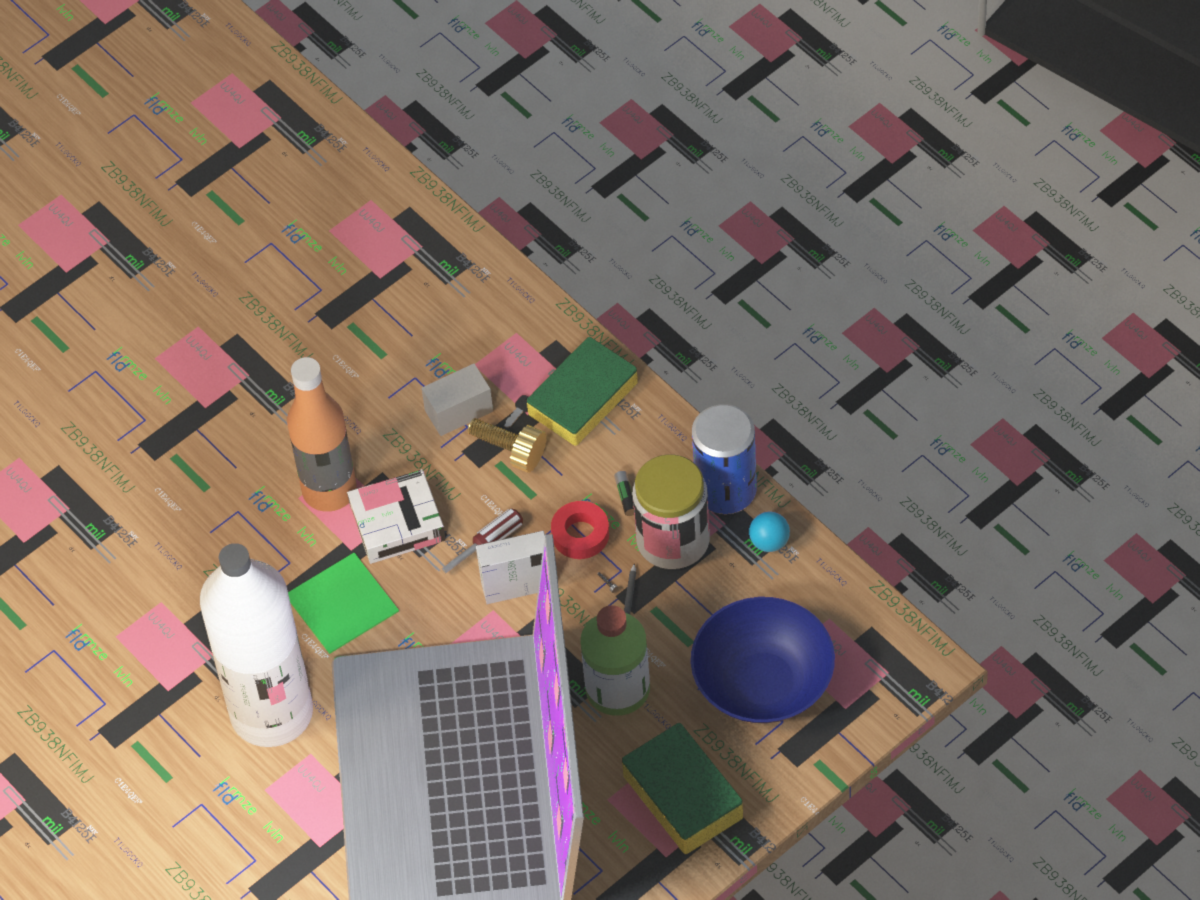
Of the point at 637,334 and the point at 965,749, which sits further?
the point at 637,334

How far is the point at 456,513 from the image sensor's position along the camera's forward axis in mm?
4378

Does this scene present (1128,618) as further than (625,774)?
Yes

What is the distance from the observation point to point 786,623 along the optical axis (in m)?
4.257

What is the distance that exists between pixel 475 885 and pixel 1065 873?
43.92 inches

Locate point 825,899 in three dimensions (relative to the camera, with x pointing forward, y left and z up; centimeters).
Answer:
(498.8, -27.6, -55.1)

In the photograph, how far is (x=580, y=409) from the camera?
4.407 metres

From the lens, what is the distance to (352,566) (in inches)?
171.07

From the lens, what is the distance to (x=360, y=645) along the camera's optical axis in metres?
4.296

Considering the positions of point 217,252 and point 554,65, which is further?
point 554,65

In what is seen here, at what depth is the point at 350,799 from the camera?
4.184 m

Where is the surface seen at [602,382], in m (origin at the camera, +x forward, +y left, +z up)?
(4.425, -0.003, 0.073)

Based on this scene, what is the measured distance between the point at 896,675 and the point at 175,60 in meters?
1.164

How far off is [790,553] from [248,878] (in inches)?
26.50

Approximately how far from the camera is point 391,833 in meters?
4.160

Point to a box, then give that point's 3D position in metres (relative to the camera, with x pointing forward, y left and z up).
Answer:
(510, 566), at (4.262, 0.094, -0.122)

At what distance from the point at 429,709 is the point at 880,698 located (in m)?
0.469

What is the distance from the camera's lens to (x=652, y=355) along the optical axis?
5.434 meters
